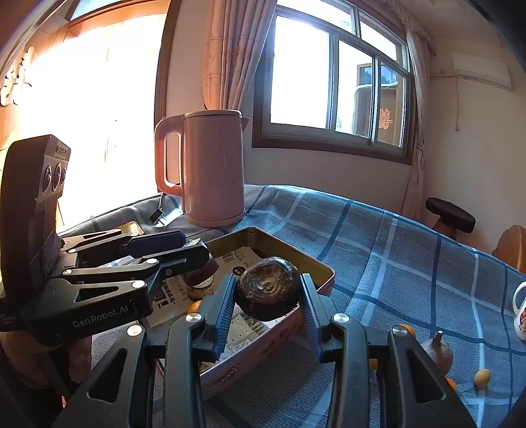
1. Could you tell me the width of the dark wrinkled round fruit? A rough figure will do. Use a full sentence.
Measured across, the dark wrinkled round fruit comes to 4 centimeters.
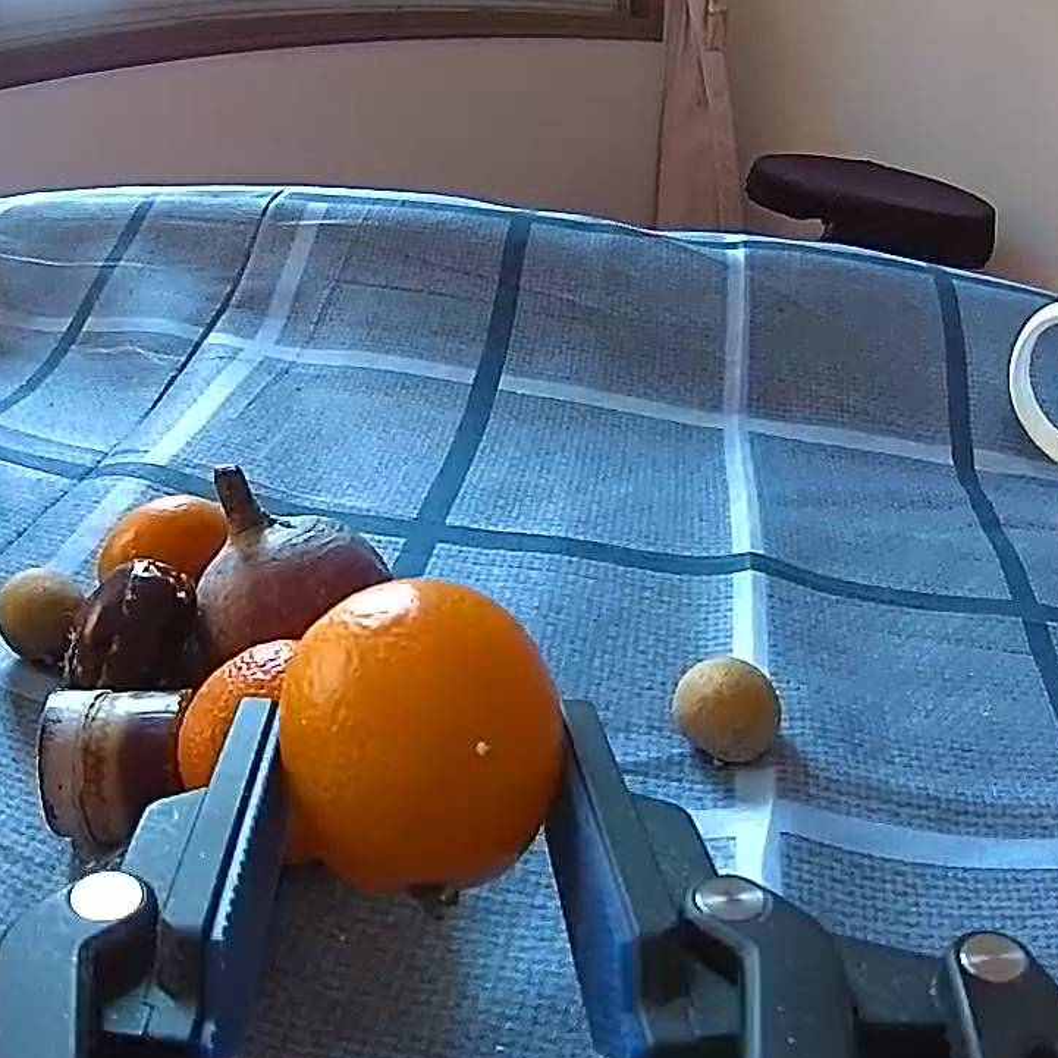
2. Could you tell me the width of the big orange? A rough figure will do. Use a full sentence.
Measured across, the big orange comes to 3 centimeters.
